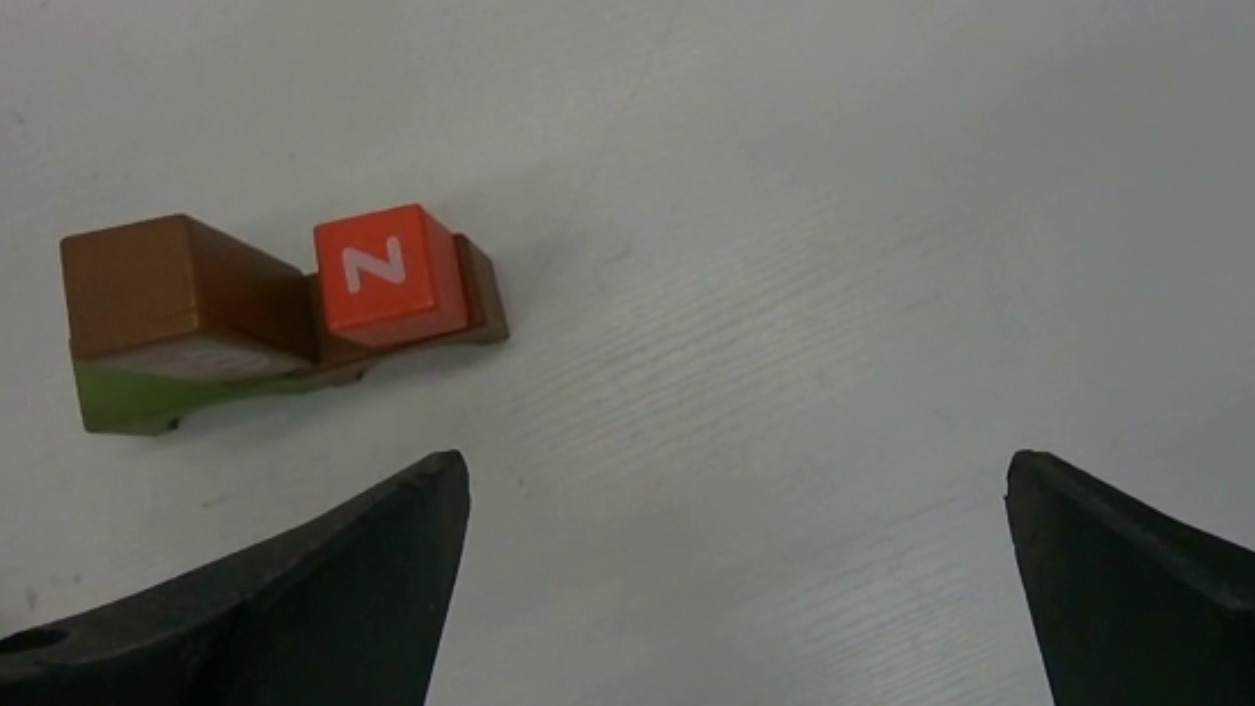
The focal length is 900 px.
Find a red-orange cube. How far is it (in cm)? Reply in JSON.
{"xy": [390, 262], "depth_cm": 23.0}
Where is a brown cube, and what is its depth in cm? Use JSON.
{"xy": [175, 299], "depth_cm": 19.9}
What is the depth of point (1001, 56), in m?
0.301
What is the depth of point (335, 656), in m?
0.101
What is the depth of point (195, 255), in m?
0.203
